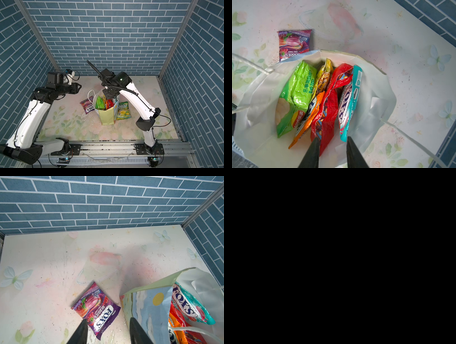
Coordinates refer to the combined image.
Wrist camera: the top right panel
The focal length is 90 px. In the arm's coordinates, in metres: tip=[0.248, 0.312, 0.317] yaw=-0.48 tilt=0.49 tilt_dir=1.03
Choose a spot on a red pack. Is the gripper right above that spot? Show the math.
Red pack: pixel (330, 110)
Going straight down, the gripper lands at: (328, 114)
Gap right in the picture ≈ 0.003 m
Gap up in the picture ≈ 0.006 m
Picture right, in the arm's axes = (cos(yaw), sin(yaw)) = (cos(-0.48), sin(-0.48)) = (0.887, -0.462)
Picture up, in the arm's axes = (-sin(yaw), cos(yaw)) = (0.462, 0.887)
Move = gap right * picture right + gap up * picture up = 0.003 * (0.887, -0.462) + 0.006 * (0.462, 0.887) = (0.005, 0.004) m
Target = tip + move = (0.248, 0.312) + (0.005, 0.004) = (0.253, 0.316) m
Length of the move = sqrt(0.005^2 + 0.004^2) = 0.006 m
Lined up (within 0.02 m)? 0.006 < 0.02, so yes
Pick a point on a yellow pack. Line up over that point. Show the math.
Yellow pack: pixel (324, 78)
Going straight down, the gripper lands at: (328, 114)
Gap right in the picture ≈ -0.009 m
Gap up in the picture ≈ 0.076 m
Picture right, in the arm's axes = (cos(yaw), sin(yaw)) = (cos(-0.48), sin(-0.48)) = (0.887, -0.462)
Picture up, in the arm's axes = (-sin(yaw), cos(yaw)) = (0.462, 0.887)
Move = gap right * picture right + gap up * picture up = -0.009 * (0.887, -0.462) + 0.076 * (0.462, 0.887) = (0.027, 0.072) m
Target = tip + move = (0.248, 0.312) + (0.027, 0.072) = (0.275, 0.384) m
Length of the move = sqrt(0.027^2 + 0.072^2) = 0.077 m
Already lined up (within 0.02 m)? 0.077 >= 0.02, so no
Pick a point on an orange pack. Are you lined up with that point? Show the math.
Orange pack: pixel (309, 116)
Going straight down, the gripper lands at: (328, 114)
Gap right in the picture ≈ -0.042 m
Gap up in the picture ≈ -0.006 m
Picture right, in the arm's axes = (cos(yaw), sin(yaw)) = (cos(-0.48), sin(-0.48)) = (0.887, -0.462)
Picture up, in the arm's axes = (-sin(yaw), cos(yaw)) = (0.462, 0.887)
Move = gap right * picture right + gap up * picture up = -0.042 * (0.887, -0.462) + (-0.006) * (0.462, 0.887) = (-0.040, 0.014) m
Target = tip + move = (0.248, 0.312) + (-0.040, 0.014) = (0.208, 0.326) m
Length of the move = sqrt((-0.040)^2 + 0.014^2) = 0.042 m
Lined up (within 0.02 m)? 0.042 >= 0.02, so no
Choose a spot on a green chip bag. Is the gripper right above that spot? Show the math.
Green chip bag: pixel (296, 93)
Going straight down, the gripper lands at: (328, 114)
Gap right in the picture ≈ -0.071 m
Gap up in the picture ≈ 0.042 m
Picture right, in the arm's axes = (cos(yaw), sin(yaw)) = (cos(-0.48), sin(-0.48)) = (0.887, -0.462)
Picture up, in the arm's axes = (-sin(yaw), cos(yaw)) = (0.462, 0.887)
Move = gap right * picture right + gap up * picture up = -0.071 * (0.887, -0.462) + 0.042 * (0.462, 0.887) = (-0.044, 0.070) m
Target = tip + move = (0.248, 0.312) + (-0.044, 0.070) = (0.204, 0.382) m
Length of the move = sqrt((-0.044)^2 + 0.070^2) = 0.083 m
Lined up (within 0.02 m)? 0.083 >= 0.02, so no
